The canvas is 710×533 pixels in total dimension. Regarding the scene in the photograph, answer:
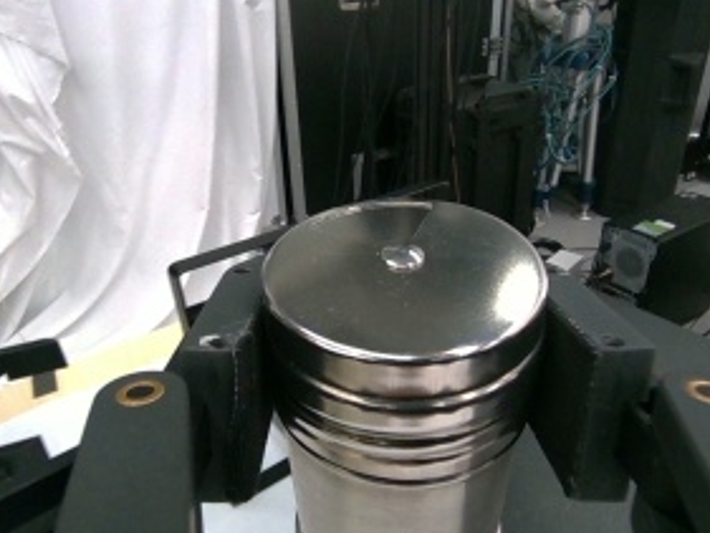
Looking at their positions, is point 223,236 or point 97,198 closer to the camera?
point 97,198

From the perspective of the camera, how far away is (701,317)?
1.735 m

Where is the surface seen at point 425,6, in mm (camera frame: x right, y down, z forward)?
(156, -575, 1212)

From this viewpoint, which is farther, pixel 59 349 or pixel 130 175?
pixel 130 175

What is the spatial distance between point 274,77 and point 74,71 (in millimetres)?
584

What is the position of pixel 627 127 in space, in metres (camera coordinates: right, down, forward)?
(1.062, -0.542, 2.158)

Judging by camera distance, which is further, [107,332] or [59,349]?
[107,332]

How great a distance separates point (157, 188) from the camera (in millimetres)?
1642

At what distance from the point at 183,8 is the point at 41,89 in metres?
0.449

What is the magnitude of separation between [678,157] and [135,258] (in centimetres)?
209.6

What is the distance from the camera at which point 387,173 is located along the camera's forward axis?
7.029ft

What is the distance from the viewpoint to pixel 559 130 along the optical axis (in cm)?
215.2

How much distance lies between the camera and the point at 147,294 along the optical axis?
1.700 m

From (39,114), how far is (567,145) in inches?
73.51

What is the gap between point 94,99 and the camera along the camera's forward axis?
1515mm

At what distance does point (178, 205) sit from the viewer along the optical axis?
167.1 cm

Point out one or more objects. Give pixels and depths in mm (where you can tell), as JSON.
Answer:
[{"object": "shiny steel canister", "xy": [403, 382]}, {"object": "white curtain", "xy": [109, 142], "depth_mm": 1571}]

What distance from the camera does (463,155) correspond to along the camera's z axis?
1909mm
